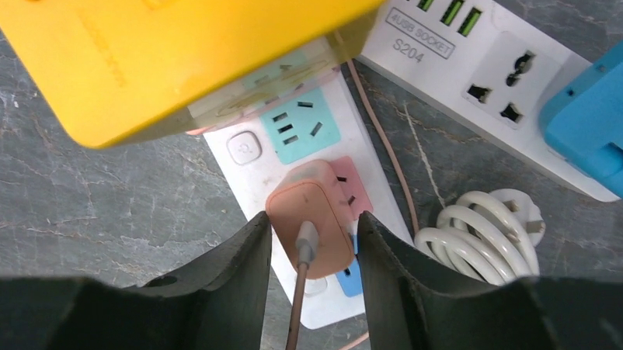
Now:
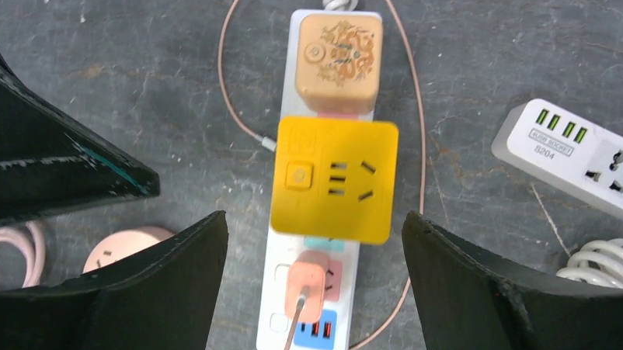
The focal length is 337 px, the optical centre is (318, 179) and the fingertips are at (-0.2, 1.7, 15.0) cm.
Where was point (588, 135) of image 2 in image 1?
[482, 23]
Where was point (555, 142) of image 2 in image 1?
[428, 33]
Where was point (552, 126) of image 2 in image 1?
[427, 5]
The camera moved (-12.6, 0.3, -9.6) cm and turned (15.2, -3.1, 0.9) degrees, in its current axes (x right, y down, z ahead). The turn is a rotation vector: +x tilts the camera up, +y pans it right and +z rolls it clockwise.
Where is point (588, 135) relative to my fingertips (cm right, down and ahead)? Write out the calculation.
Same point in image 1: (482, 23)
Lens distortion: small
Corrected for the turn = (482, 23) rotated by (-15.2, 3.1, -0.9) degrees = (489, 117)
Disparity in x = 489 - 588 = -99 px
Pixels from centre = 489 - 318 = 171 px
Depth = (focal length * move right - pixels from centre * move ahead) / disparity = (337 * (-12.6) - 171 * (-9.6)) / (-99) = (-4246.2 - (-1641.6)) / (-99) = -2604.6 / (-99) = 26.3 cm
Right of the camera ~ 21.3 cm
Down from the camera ~ -3.5 cm
Offset = (right, down, depth) - fingertips = (21.3, -3.5, 26.3) - (-0.2, 1.7, 15.0) = (21.5, -5.2, 11.3) cm
Between the fingers? no
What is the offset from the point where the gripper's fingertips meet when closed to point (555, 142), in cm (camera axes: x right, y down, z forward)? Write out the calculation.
Same point in image 1: (428, 33)
Lens distortion: small
Corrected for the turn = (428, 33) rotated by (-15.2, 3.1, -0.9) degrees = (438, 127)
Disparity in x = 438 - 555 = -117 px
Pixels from centre = 438 - 318 = 120 px
Depth = (focal length * move right - pixels from centre * move ahead) / disparity = (337 * (-12.6) - 120 * (-9.6)) / (-117) = (-4246.2 - (-1152)) / (-117) = -3094.2 / (-117) = 26.4 cm
Right of the camera ~ 18.8 cm
Down from the camera ~ -3.0 cm
Offset = (right, down, depth) - fingertips = (18.8, -3.0, 26.4) - (-0.2, 1.7, 15.0) = (19.0, -4.7, 11.4) cm
Between the fingers? no
